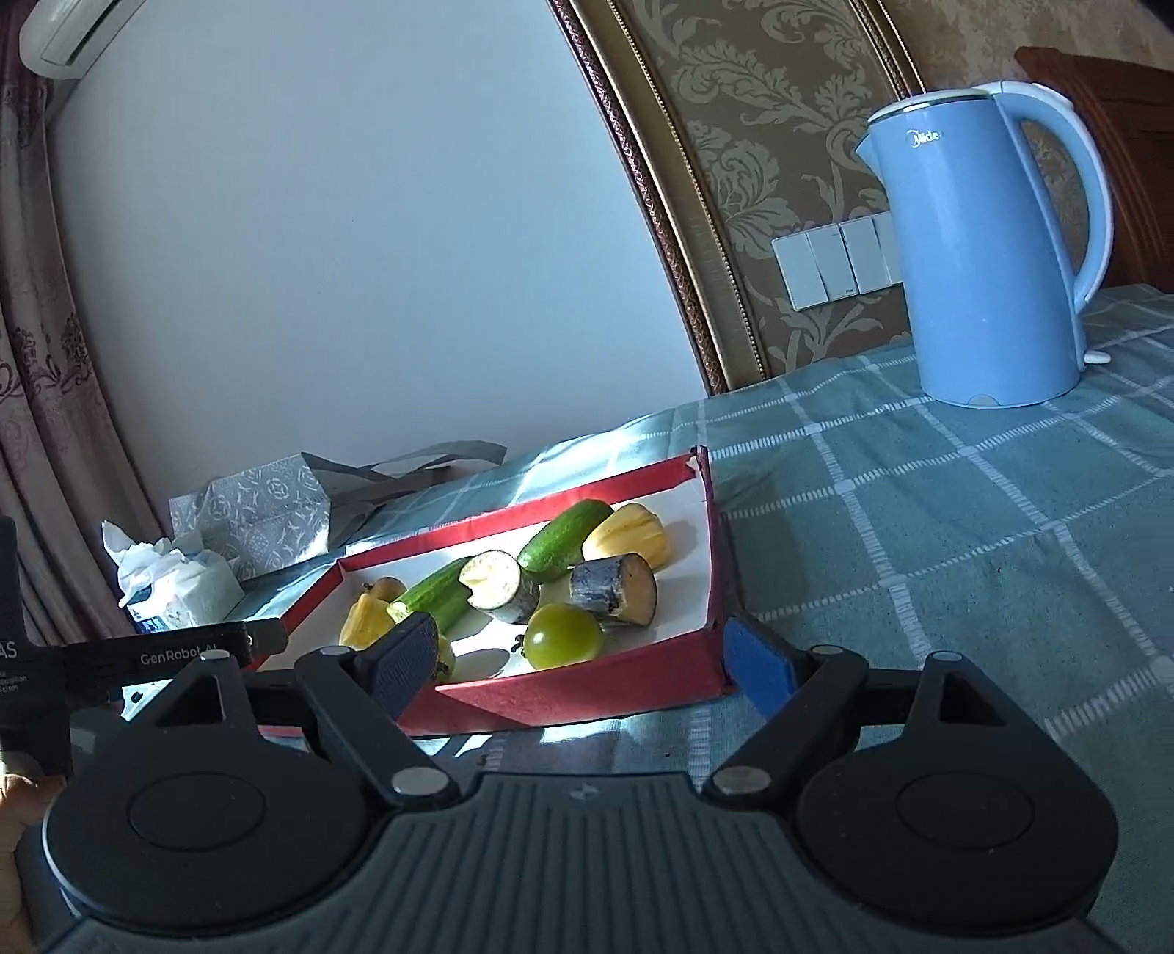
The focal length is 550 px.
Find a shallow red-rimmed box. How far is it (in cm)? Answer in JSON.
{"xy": [666, 664], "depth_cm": 18.9}
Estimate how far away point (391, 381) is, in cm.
80.3
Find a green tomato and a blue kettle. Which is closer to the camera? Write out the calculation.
Green tomato: pixel (564, 634), depth ~ 23.2 cm
Blue kettle: pixel (996, 299), depth ~ 28.2 cm
Compare the depths: 23.2 < 28.2
Answer: green tomato
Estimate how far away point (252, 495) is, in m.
0.564
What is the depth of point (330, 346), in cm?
80.0
